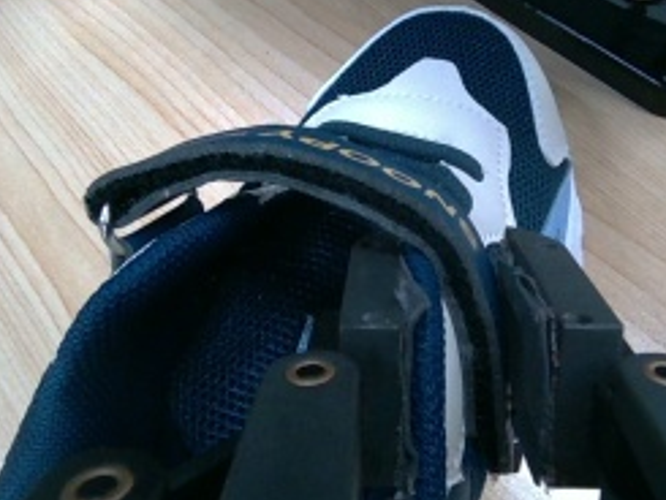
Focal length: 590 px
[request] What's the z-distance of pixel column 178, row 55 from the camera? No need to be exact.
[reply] 0.25 m
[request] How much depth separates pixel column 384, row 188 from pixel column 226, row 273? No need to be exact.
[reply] 0.02 m
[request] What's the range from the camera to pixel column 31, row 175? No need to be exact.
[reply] 0.24 m
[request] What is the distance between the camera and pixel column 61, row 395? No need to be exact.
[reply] 0.08 m
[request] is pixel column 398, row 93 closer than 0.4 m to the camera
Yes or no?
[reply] yes
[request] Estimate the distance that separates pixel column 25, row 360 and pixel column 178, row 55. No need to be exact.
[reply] 0.13 m
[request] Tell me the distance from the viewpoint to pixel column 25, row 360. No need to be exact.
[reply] 0.20 m
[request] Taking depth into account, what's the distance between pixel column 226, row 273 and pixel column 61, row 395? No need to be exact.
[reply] 0.03 m
